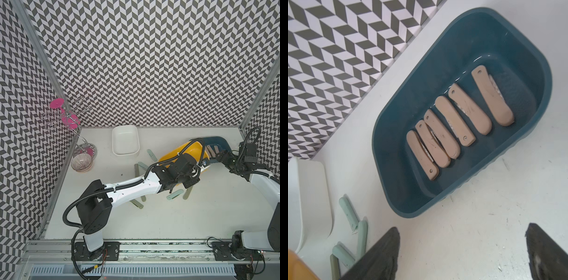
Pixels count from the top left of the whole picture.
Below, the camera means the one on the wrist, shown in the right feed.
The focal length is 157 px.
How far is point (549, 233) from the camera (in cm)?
17.2
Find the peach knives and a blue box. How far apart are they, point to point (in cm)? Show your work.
Peach knives: pixel (454, 119), depth: about 24.7 cm
Blue box: pixel (460, 48), depth: about 23.4 cm
Offset across the image: about 9.8 cm
Depth offset = 24.7 - 23.4 = 1.3 cm
Distance = sqrt(offset across the image^2 + depth offset^2) = sqrt(9.8^2 + 1.3^2) = 9.9 cm
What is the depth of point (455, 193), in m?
0.234
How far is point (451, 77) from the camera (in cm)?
26.2
